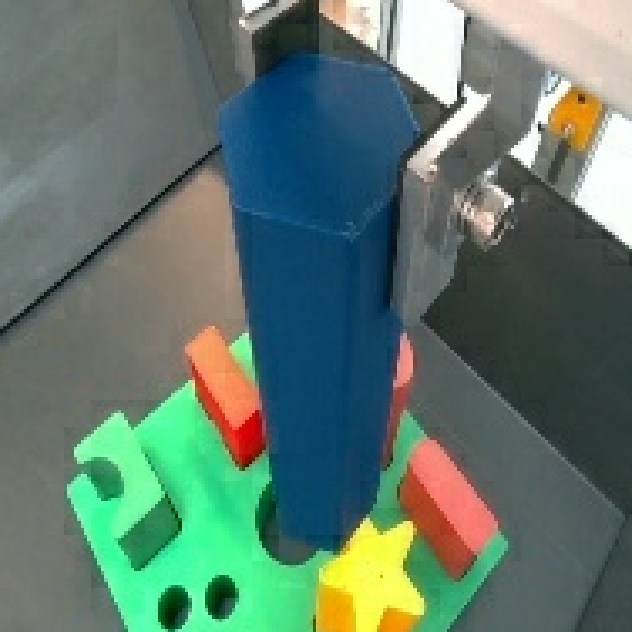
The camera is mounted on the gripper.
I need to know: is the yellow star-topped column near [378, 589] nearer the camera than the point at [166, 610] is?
yes
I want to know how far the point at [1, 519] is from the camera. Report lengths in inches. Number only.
16.7
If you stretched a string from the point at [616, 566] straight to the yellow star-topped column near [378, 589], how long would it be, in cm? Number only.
25.5
